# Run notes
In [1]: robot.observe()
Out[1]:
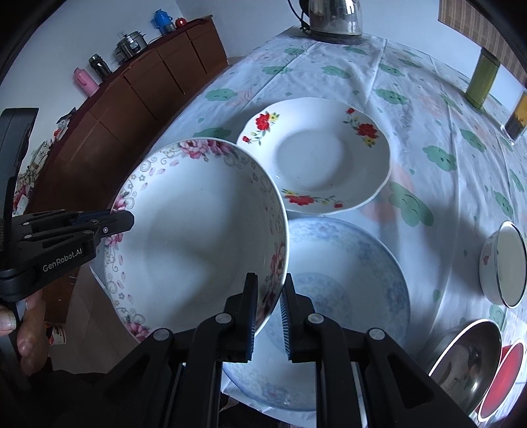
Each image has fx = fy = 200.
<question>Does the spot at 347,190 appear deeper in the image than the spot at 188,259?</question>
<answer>yes</answer>
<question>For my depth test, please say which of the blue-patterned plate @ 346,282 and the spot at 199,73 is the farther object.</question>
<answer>the spot at 199,73</answer>
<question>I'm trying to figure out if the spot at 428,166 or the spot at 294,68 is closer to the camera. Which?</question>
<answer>the spot at 428,166</answer>
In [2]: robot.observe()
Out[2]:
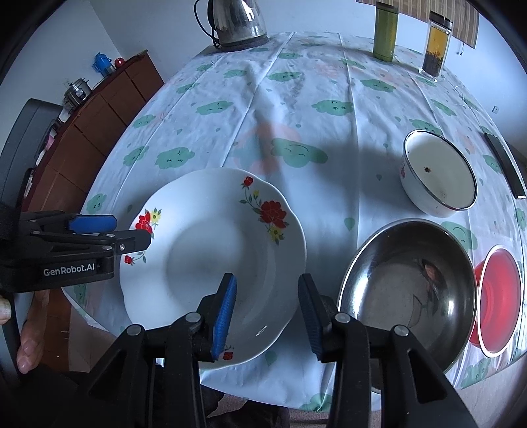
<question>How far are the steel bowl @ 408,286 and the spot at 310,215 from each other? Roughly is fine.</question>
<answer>~12 cm</answer>
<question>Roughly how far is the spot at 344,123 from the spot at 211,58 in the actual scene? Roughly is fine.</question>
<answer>~51 cm</answer>
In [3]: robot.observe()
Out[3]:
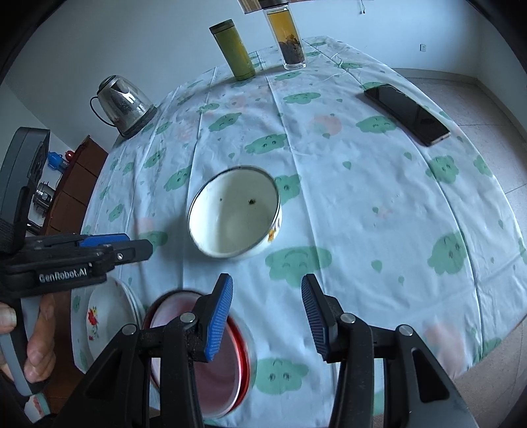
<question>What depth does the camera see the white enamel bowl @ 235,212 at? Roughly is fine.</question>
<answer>~26 cm</answer>
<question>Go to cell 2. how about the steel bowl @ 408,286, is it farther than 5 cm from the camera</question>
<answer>yes</answer>
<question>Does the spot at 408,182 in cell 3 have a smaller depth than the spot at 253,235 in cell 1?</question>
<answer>no</answer>
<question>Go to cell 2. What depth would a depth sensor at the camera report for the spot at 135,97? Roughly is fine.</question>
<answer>~150 cm</answer>
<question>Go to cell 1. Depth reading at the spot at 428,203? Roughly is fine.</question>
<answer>~18 cm</answer>
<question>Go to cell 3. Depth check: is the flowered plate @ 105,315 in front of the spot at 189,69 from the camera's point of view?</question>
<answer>yes</answer>
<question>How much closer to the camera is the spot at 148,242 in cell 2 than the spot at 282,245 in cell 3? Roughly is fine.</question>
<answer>6 cm</answer>
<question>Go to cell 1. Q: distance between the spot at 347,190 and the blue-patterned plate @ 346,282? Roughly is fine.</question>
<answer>~9 cm</answer>
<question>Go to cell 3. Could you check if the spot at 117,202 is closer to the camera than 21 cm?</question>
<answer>no</answer>
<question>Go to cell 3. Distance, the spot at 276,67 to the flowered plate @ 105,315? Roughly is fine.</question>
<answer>~68 cm</answer>
